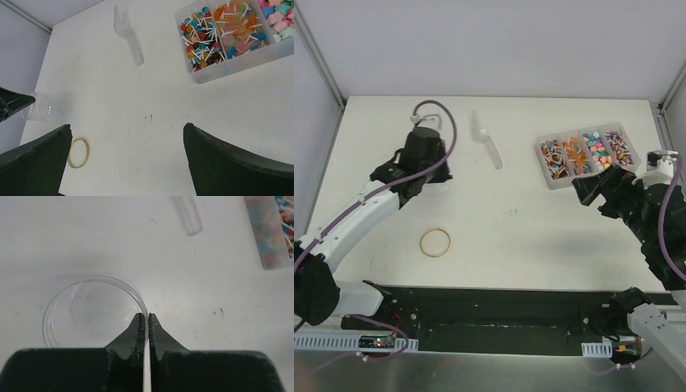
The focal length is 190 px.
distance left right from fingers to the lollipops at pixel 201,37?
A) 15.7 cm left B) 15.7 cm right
B
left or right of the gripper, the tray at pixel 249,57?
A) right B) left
A
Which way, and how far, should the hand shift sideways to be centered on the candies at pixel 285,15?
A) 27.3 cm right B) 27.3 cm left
A
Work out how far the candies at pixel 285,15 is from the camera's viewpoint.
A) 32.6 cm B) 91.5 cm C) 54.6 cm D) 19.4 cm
A
